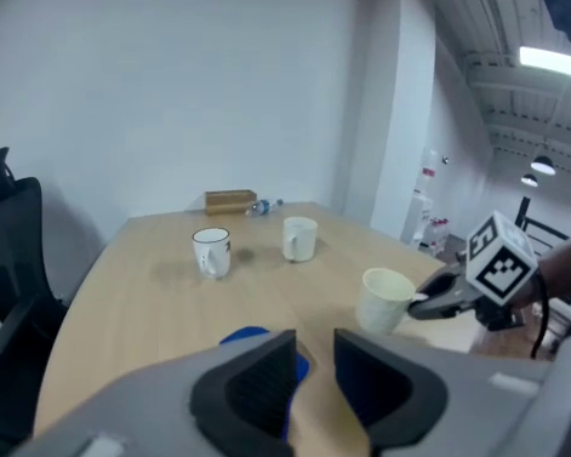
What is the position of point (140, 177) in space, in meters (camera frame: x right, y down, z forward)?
(-0.633, -0.227, 0.685)

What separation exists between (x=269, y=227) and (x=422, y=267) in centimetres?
54.7

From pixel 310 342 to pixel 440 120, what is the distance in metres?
2.443

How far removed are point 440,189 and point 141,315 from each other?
113.50 inches

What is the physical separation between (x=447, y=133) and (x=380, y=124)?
1602 mm

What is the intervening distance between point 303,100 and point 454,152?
2319 millimetres

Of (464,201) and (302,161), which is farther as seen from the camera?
(464,201)

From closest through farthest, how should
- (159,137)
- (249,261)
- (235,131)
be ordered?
(249,261)
(159,137)
(235,131)

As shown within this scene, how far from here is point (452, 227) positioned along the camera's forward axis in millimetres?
2533

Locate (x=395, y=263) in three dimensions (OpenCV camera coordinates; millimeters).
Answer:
(330, 104, 481)

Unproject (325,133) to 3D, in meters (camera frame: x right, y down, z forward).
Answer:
(0.221, -0.550, 0.978)

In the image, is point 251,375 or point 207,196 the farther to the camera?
point 207,196

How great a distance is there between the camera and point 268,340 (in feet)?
0.282

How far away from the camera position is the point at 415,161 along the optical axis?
107.0cm

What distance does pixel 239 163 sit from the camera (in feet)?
2.812

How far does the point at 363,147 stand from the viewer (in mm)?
1048

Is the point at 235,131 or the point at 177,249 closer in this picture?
the point at 177,249

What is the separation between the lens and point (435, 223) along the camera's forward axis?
6.501 ft

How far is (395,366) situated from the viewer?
5.2cm

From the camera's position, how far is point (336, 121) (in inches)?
38.38

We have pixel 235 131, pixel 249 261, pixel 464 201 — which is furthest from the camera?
pixel 464 201

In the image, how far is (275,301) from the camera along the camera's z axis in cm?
34.0

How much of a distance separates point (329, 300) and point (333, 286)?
47 millimetres
